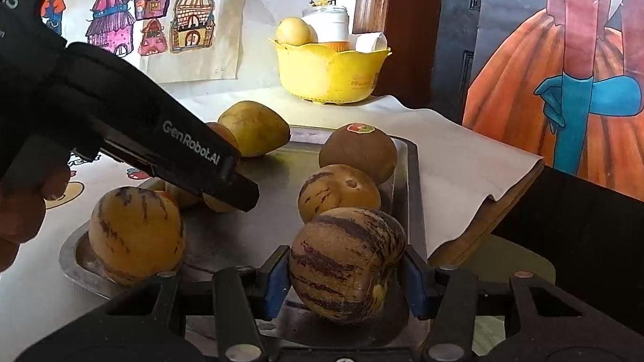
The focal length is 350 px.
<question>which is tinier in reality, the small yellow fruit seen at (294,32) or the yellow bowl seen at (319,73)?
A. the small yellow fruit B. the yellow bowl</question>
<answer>A</answer>
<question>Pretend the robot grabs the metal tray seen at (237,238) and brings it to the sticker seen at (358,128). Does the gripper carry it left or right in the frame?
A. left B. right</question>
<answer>B</answer>
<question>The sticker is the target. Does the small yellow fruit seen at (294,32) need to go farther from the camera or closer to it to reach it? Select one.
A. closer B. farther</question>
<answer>A</answer>
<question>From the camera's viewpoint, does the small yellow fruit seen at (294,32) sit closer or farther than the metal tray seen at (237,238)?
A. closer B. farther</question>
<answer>B</answer>
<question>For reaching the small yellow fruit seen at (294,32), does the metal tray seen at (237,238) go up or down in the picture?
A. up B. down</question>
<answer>A</answer>
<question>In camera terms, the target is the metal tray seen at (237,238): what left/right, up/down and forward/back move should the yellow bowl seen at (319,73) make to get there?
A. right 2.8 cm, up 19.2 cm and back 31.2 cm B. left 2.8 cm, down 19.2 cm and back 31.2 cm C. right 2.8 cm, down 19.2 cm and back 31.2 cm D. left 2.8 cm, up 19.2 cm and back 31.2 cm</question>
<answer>B</answer>
